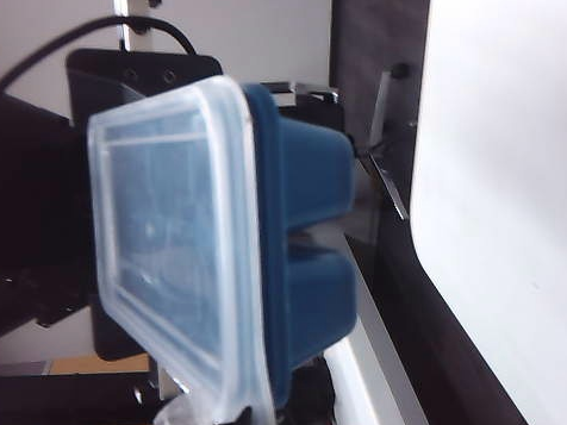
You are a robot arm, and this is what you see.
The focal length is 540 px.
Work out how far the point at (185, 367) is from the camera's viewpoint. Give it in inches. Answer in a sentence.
The point at (185, 367) lies at roughly 4.7 inches from the camera.

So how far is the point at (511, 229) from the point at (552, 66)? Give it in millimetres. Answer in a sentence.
Measured point to point, the point at (511, 229) and the point at (552, 66) are 105 millimetres apart.

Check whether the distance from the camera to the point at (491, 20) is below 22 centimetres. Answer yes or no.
No

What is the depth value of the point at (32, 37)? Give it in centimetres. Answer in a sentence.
The distance from the camera to the point at (32, 37) is 296.3 centimetres.

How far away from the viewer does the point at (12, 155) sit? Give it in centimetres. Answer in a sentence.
The camera is separated from the point at (12, 155) by 20.7 centimetres.

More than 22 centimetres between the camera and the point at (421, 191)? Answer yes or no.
Yes

